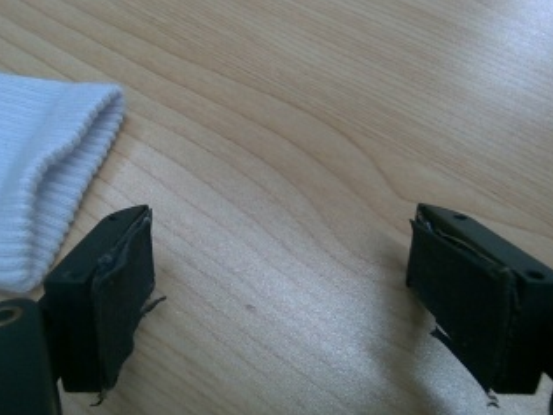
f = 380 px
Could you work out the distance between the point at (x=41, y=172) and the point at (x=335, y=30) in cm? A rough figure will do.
12
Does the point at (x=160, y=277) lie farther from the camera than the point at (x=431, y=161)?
No
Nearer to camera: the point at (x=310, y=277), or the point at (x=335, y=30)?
point at (x=310, y=277)
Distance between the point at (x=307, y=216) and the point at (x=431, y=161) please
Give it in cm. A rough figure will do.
5
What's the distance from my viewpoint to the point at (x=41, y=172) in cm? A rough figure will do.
10
